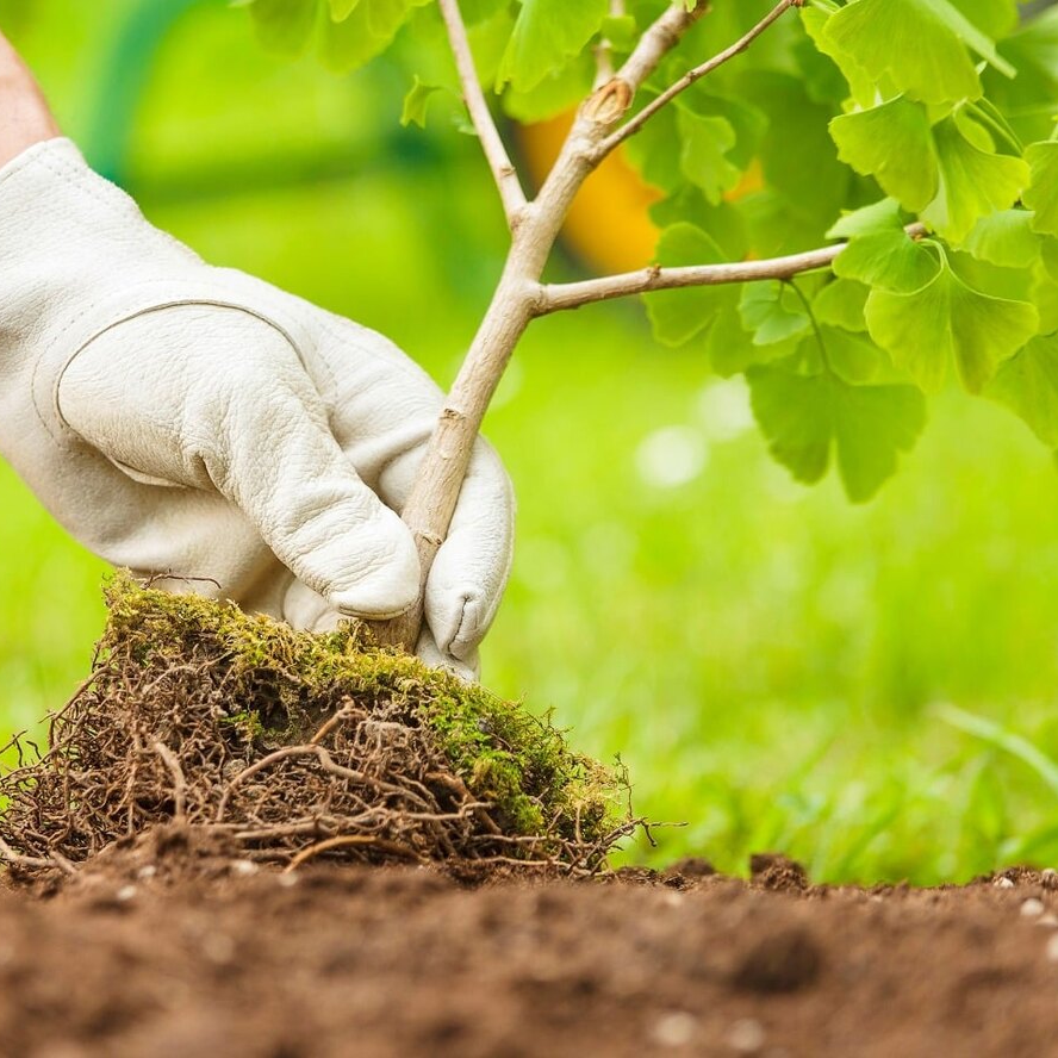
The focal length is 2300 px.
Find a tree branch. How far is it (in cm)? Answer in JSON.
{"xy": [686, 278], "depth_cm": 74.0}
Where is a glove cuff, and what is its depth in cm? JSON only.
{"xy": [25, 273], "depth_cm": 78.3}
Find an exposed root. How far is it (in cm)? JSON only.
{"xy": [287, 757], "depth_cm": 70.6}
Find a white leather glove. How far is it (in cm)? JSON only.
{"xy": [194, 411], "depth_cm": 74.8}
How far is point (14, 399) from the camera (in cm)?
80.1
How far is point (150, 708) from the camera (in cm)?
72.4
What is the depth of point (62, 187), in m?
0.80
